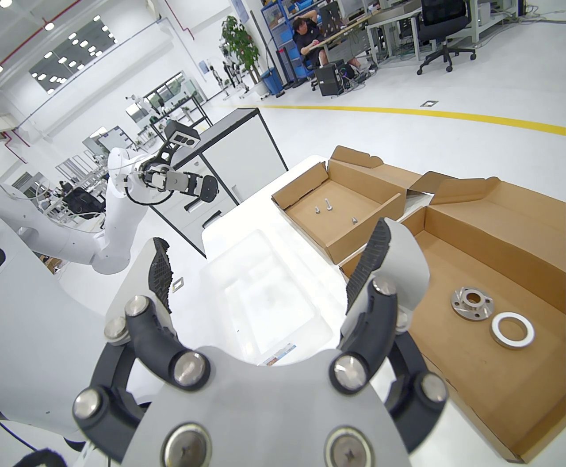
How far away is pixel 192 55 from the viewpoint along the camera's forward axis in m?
4.74

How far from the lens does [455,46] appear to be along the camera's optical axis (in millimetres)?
2478

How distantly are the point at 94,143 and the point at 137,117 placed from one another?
1155 millimetres

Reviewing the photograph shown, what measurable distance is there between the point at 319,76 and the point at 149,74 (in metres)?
3.89

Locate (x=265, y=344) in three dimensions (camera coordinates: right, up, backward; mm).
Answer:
(-13, -253, -441)

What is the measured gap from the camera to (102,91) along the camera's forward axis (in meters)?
4.56

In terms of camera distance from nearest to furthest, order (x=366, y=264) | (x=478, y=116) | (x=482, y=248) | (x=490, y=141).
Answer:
(x=366, y=264) < (x=482, y=248) < (x=490, y=141) < (x=478, y=116)

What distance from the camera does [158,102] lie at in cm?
474.9

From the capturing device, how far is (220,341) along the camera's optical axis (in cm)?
49.2

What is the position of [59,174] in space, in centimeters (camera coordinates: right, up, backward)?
(-508.1, 120.3, -488.7)

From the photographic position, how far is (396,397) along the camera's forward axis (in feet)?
0.20

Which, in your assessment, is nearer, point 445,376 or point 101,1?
point 445,376

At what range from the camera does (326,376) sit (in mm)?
56

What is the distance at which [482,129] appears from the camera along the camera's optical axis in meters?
1.48

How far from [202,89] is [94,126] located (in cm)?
266.9

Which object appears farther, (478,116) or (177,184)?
(478,116)

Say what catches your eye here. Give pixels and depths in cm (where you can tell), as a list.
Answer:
- clear plastic tray (260,283)
- flanged hub (471,302): 31.1 cm

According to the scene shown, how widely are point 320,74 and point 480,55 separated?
2.16 m
